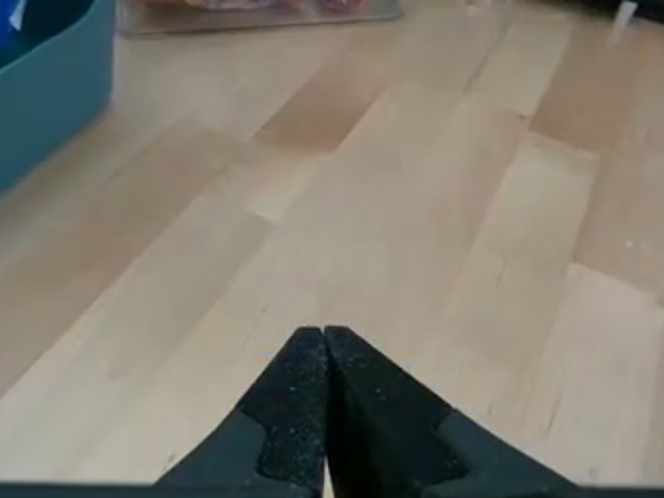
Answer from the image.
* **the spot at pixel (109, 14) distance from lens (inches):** 13.1
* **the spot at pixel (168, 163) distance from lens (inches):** 14.3
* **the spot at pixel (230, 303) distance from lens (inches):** 11.9
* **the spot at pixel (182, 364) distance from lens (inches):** 10.9
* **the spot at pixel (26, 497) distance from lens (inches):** 1.3
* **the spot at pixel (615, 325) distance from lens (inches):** 12.7
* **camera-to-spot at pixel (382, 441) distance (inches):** 2.8
